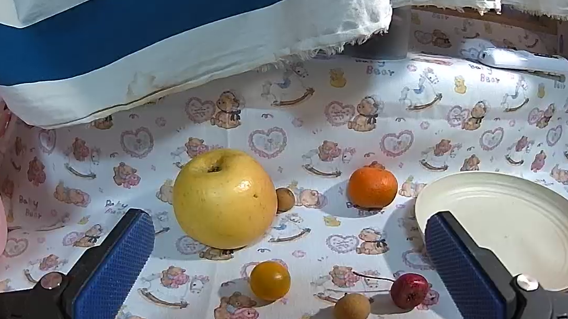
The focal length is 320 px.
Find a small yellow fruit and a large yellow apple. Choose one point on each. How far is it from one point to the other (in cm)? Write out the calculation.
Small yellow fruit: pixel (351, 310), depth ≈ 17.0 cm
Large yellow apple: pixel (223, 193), depth ≈ 22.6 cm
Offset in the image plane ≈ 10.7 cm
Depth offset = 22.6 − 17.0 = 5.6 cm
Straight-line distance = √(offset in the image plane² + depth offset²) = √(10.7² + 5.6²) = 12.1 cm
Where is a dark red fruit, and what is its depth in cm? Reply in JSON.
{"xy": [409, 290], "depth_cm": 18.1}
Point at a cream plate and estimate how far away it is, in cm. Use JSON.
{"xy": [537, 233], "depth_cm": 23.0}
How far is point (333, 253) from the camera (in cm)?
25.0
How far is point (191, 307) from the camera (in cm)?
18.9
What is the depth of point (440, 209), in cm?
28.9
